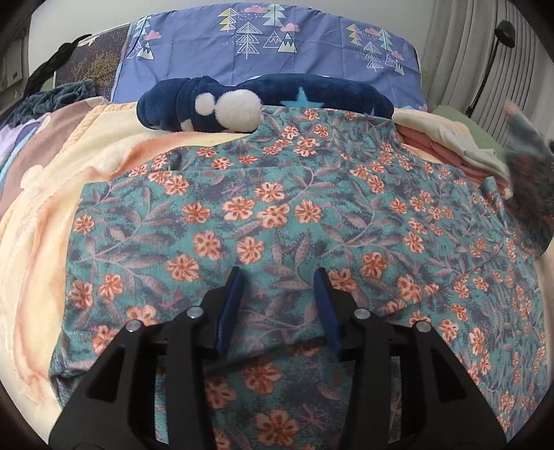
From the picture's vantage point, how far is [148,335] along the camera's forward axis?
0.062 metres

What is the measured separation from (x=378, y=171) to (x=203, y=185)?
0.172m

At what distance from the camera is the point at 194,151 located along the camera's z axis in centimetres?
17.9

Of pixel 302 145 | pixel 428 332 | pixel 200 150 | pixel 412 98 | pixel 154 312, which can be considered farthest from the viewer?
pixel 412 98

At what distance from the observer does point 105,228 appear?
0.370ft

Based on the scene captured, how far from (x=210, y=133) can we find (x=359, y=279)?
22.8 centimetres

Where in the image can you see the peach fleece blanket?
(45, 194)

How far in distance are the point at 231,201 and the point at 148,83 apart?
821mm

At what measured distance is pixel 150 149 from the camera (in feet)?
0.620

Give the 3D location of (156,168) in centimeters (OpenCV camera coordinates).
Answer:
(-10.5, -4.6, 15.8)

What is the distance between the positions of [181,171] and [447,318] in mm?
225

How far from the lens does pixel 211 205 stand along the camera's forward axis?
5.50 inches

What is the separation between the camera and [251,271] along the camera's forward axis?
0.115m

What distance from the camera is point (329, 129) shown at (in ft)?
0.753

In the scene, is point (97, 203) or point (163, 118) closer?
point (97, 203)

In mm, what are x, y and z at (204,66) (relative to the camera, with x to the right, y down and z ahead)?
(-294, -611, 639)

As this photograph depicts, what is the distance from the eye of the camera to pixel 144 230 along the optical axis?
0.120 meters

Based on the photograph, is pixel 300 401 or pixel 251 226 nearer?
pixel 300 401
